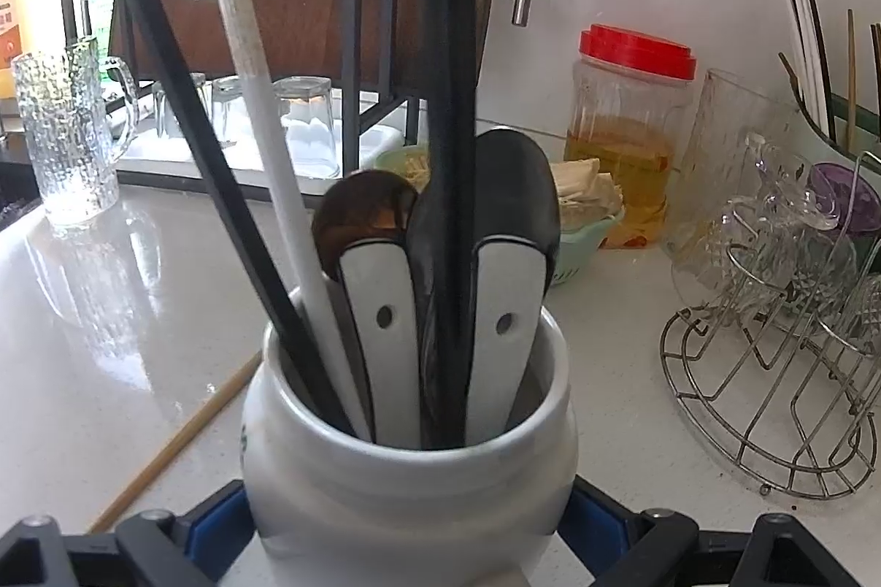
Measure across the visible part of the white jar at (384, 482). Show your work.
Physical span ≈ 6.8 cm
Endpoints: (246, 490), (574, 473)
Span in pixels = √((574 - 246)² + (490 - 473)²) = 328 px
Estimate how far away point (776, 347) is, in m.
0.314
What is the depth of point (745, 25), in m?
0.318
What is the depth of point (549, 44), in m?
0.402
